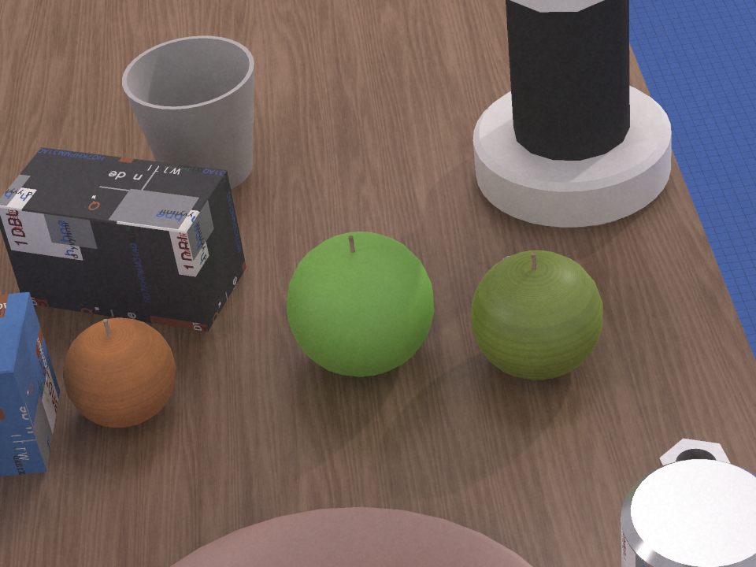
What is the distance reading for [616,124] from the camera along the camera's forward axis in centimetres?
100.5

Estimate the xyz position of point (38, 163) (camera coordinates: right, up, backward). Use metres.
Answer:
(-0.203, 0.072, -0.994)

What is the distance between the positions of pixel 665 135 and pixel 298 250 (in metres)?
0.236

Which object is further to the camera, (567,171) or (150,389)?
(567,171)

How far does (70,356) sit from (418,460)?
0.196 meters

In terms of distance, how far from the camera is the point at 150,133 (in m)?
1.050

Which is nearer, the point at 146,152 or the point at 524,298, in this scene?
the point at 524,298

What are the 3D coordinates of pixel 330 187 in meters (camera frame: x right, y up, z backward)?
(-0.031, 0.062, -1.073)

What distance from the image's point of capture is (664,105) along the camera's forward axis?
2.650 metres

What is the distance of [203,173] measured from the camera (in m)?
0.968

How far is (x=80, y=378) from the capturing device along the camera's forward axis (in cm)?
88.8

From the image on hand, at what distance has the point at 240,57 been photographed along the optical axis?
1.071 m

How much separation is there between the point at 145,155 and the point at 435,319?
0.270m

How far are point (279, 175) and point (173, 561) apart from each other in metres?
0.328

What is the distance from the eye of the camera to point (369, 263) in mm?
891

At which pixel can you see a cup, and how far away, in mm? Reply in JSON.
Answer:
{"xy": [192, 83], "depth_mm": 1098}

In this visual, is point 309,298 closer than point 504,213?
Yes

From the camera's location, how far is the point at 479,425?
2.932 ft
